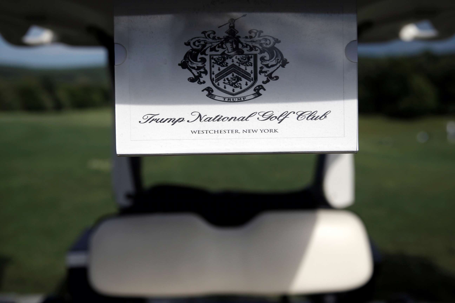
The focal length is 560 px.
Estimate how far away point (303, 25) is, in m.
1.325
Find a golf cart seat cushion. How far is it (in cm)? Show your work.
Location: (230, 255)
Edges: (88, 259), (368, 252)
Size in pixels = √((368 - 88)² + (259 - 252)²) = 280 px
Physical size ≈ 97.0 cm
Depth = focal length · physical size / size in pixels = 560 · 97.0 / 280 = 194.0 cm
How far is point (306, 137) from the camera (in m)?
1.310
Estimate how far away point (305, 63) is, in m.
1.324
